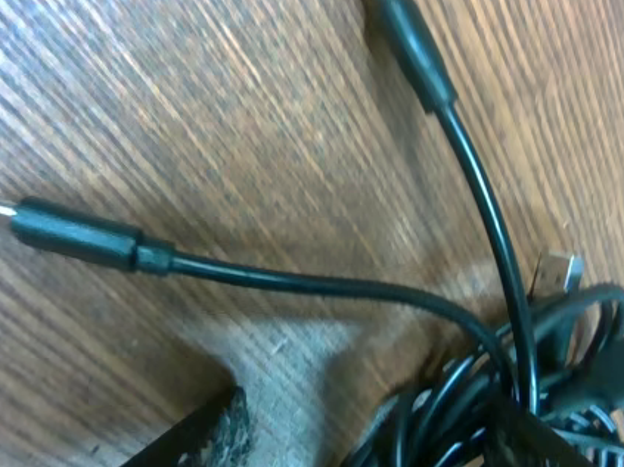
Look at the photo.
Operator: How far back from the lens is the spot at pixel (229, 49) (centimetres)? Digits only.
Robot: 8.2
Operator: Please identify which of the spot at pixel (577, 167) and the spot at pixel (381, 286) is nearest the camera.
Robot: spot at pixel (381, 286)
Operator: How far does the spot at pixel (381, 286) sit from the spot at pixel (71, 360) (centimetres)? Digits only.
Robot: 5.7
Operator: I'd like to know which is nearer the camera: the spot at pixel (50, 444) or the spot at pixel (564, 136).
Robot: spot at pixel (50, 444)
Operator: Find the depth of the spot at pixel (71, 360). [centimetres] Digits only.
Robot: 8.5
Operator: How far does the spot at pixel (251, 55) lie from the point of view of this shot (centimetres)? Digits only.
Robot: 8.4
